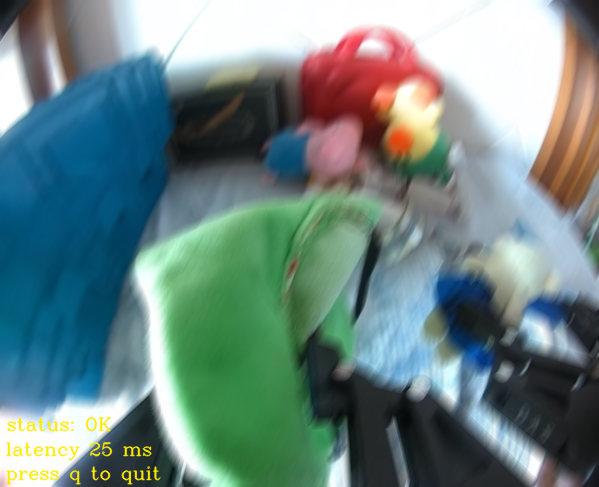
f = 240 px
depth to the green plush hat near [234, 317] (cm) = 6.9
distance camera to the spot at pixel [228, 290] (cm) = 7.3
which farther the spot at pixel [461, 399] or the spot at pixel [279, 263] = spot at pixel [461, 399]
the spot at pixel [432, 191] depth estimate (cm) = 37.4
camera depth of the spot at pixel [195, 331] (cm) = 6.0
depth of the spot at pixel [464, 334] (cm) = 11.8
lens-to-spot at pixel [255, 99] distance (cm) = 40.4
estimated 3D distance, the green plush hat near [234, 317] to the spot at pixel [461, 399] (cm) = 28.6
